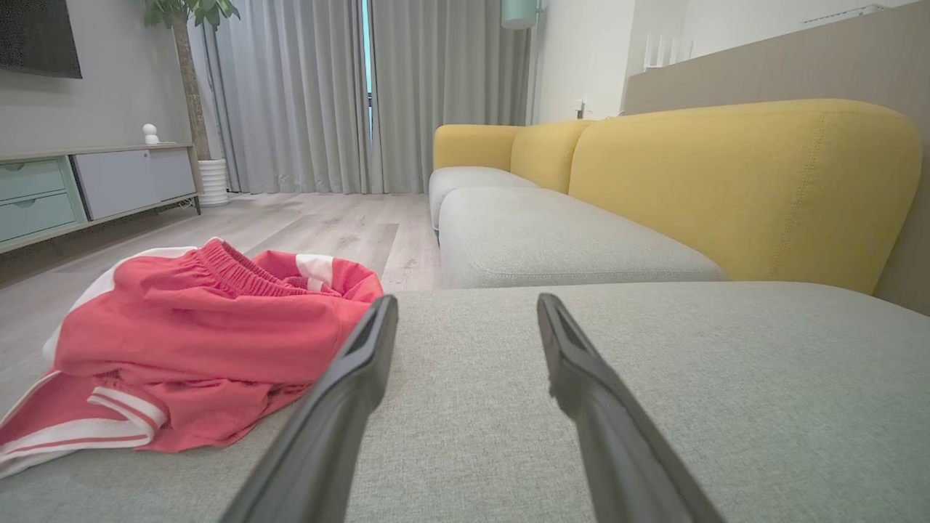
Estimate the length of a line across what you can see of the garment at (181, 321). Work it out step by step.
Actual size ≈ 14.1 cm
Edges: (171, 247), (200, 446)
Size in the image = √((200 − 171)² + (446 − 247)²) = 201 px
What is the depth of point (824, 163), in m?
0.62
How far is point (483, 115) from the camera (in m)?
3.58
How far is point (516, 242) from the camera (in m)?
0.76
